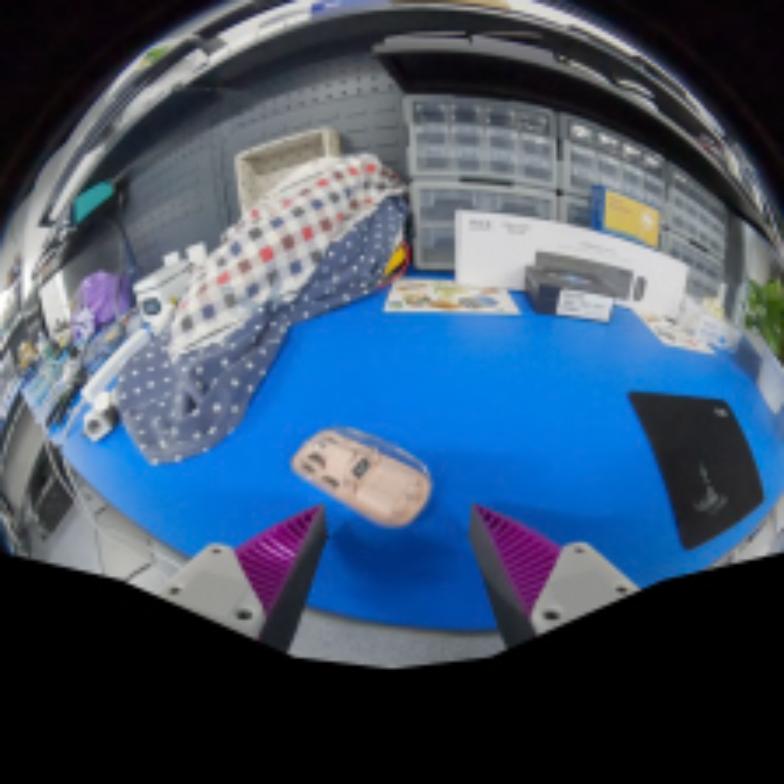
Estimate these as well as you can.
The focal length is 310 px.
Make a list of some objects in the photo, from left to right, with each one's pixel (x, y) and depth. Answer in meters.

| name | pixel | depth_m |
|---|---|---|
| polka dot cloth | [176, 411] | 0.289 |
| checkered cloth | [274, 246] | 0.374 |
| beige computer mouse | [351, 467] | 0.223 |
| white product box | [491, 250] | 0.474 |
| small black box | [551, 292] | 0.411 |

